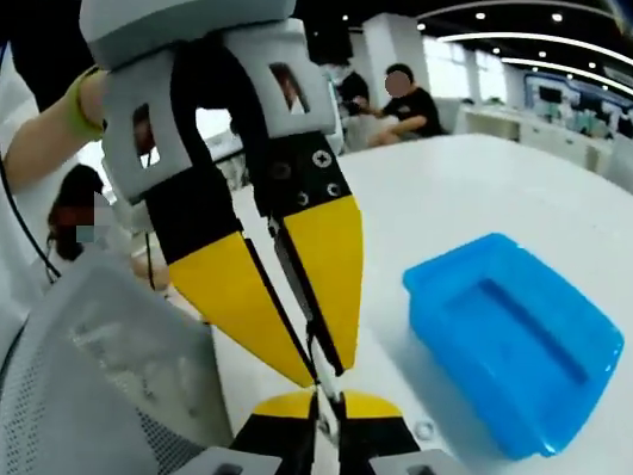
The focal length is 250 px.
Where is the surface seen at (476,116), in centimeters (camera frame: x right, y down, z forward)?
(190.8, -155.3, 238.3)

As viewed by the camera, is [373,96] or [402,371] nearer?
[402,371]

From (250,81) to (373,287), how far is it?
0.742 feet

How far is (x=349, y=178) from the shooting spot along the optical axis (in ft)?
1.855

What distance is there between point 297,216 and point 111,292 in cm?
20.5

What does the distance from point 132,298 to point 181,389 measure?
93 millimetres

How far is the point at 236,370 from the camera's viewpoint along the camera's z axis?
19.3 cm

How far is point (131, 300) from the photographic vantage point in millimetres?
180

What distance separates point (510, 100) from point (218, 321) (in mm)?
6733

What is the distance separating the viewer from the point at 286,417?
0.229ft

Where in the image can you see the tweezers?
(328,382)

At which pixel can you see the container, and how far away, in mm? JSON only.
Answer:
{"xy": [513, 339], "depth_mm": 152}

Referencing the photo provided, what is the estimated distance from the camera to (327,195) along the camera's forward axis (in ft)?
0.231

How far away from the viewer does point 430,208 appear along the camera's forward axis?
0.375m

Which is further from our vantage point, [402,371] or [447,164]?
[447,164]

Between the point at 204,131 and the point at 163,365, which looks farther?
the point at 204,131

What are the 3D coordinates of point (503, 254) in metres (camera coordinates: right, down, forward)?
(0.176, 0.011, 0.190)

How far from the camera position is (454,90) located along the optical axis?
3.830m

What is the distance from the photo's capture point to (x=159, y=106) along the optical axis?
59mm
